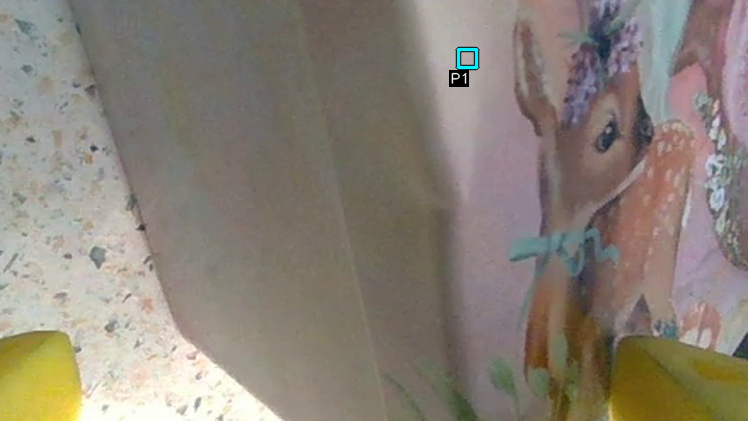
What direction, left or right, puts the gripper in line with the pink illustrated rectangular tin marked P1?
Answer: right
